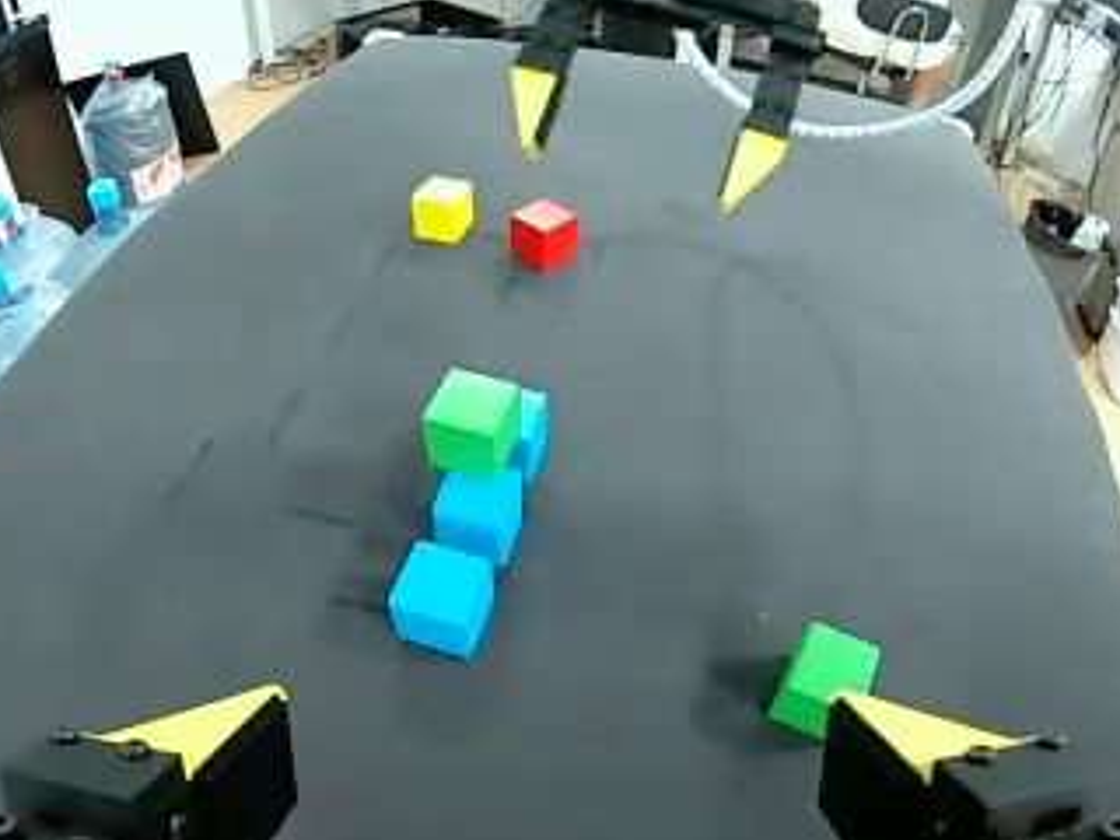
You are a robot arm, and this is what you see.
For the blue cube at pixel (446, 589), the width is 35 mm.
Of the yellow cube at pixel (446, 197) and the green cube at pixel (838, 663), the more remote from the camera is the yellow cube.
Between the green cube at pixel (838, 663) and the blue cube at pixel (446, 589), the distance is 146 mm.
